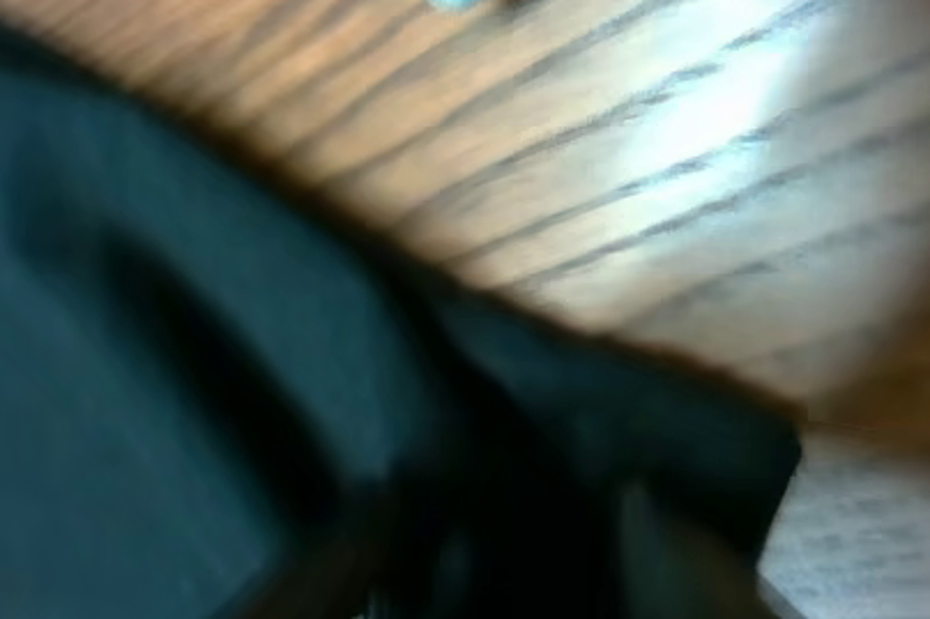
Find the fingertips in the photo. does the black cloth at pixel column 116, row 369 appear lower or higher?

Higher.

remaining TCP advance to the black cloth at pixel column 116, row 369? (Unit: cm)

4.9

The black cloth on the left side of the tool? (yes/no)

Yes.

